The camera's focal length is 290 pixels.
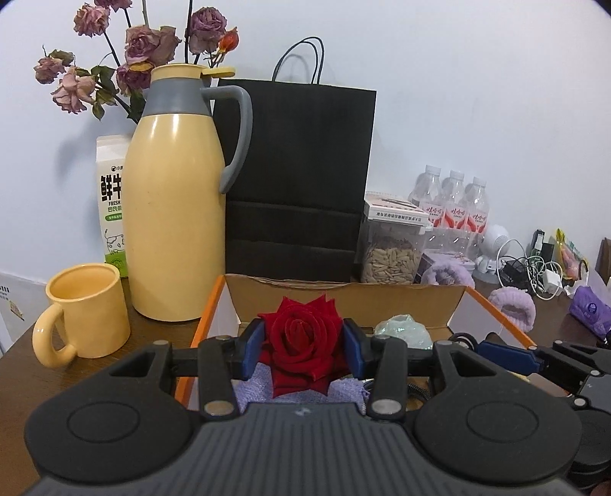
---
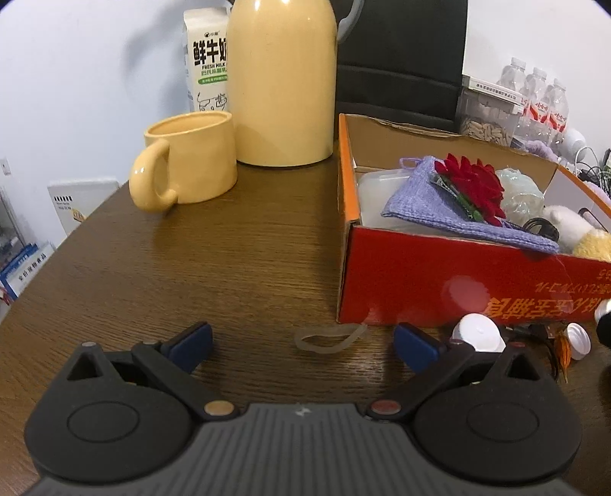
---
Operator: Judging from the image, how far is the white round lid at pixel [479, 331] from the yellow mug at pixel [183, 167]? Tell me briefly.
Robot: Just about 27.3 cm.
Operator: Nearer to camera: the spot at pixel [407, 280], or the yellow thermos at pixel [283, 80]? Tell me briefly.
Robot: Closer: the spot at pixel [407, 280]
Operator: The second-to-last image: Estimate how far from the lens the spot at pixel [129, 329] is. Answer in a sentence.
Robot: Its depth is about 28.6 cm.
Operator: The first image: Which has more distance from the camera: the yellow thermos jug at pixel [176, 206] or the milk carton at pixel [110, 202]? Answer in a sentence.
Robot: I think the milk carton.
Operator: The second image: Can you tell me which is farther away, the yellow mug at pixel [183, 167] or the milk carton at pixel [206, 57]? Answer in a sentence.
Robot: The milk carton is farther.
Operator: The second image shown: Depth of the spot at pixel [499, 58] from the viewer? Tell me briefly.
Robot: Close to 37.5 cm.
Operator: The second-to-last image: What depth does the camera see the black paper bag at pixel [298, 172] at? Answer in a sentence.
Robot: The depth is 43.5 cm.
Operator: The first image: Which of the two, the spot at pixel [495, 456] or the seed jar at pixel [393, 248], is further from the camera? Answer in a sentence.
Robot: It's the seed jar at pixel [393, 248].
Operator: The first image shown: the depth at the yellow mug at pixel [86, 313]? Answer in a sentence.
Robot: The depth is 22.1 cm.
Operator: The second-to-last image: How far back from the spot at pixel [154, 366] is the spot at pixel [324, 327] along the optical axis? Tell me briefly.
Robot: Estimated 6.2 cm.
